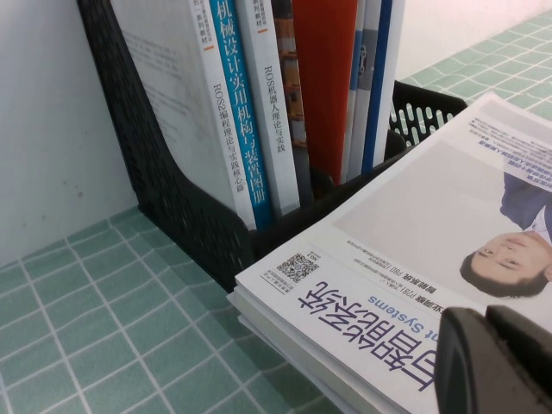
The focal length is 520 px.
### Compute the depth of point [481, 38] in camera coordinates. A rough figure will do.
Looks like 87 centimetres.

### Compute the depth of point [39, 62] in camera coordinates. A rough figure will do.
Looks like 48 centimetres.

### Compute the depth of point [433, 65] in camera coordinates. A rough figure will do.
Looks like 82 centimetres.

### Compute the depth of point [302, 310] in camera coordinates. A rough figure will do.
Looks like 32 centimetres.

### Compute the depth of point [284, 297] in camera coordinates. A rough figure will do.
Looks like 33 centimetres.

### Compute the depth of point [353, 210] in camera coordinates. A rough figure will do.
Looks like 39 centimetres.

